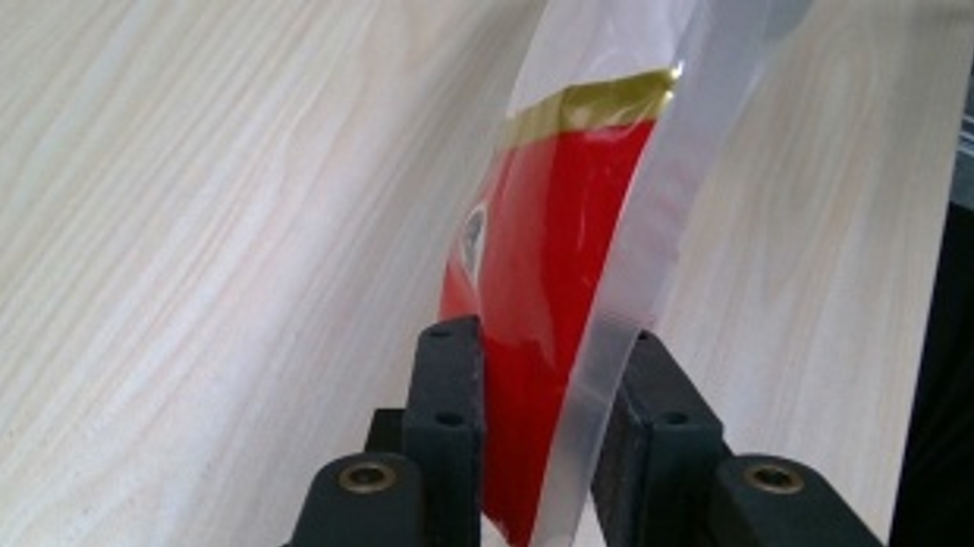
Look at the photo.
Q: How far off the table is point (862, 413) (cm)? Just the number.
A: 0.0
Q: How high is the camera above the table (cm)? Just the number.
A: 22.7
